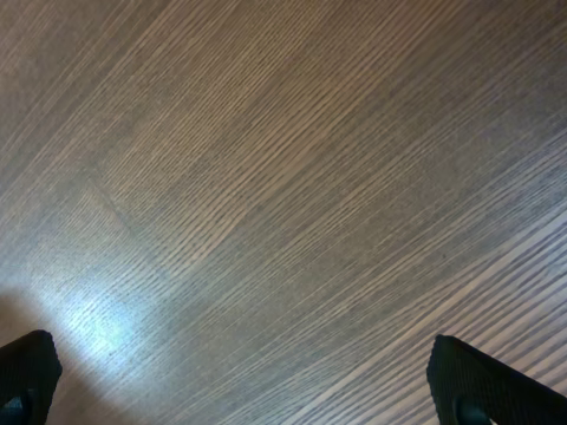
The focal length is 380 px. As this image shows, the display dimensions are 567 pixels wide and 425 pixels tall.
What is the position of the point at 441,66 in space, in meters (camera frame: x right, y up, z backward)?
(0.090, 0.084, -0.230)

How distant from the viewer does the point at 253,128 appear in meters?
0.248

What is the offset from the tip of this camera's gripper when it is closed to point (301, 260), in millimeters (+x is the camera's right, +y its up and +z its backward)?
(22, 3, -157)

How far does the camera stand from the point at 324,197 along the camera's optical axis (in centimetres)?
24.6

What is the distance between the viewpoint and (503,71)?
0.227m

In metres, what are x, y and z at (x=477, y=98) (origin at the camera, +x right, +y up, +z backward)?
(0.110, 0.065, -0.230)

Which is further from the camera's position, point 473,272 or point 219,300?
point 219,300

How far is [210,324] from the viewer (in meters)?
0.264

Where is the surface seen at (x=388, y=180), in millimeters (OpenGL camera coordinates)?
(63, 20, -240)

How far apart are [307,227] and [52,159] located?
0.195m

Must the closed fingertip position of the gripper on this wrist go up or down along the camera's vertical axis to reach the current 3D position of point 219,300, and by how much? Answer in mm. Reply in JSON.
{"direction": "down", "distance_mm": 26}

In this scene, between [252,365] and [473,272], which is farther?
[252,365]

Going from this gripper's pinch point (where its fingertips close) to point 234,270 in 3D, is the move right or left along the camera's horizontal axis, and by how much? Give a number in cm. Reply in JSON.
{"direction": "left", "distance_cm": 2.3}

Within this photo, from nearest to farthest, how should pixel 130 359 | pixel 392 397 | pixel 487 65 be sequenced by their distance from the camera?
1. pixel 487 65
2. pixel 392 397
3. pixel 130 359

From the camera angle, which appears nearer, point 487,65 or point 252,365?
point 487,65

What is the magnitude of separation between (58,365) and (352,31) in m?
0.228

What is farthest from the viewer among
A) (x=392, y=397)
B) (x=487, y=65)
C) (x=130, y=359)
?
(x=130, y=359)

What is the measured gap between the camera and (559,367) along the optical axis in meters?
0.238

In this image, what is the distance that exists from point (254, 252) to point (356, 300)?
0.235ft

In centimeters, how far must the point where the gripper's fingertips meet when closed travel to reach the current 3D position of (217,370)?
19.2

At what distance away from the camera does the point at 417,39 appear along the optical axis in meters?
0.231

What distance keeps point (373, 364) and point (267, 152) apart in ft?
0.497

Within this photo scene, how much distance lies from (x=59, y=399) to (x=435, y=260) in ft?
0.983

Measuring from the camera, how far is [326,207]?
0.246 m

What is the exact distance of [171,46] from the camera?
0.819 ft

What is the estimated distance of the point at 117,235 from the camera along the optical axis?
26.8 cm

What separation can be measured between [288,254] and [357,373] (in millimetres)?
89
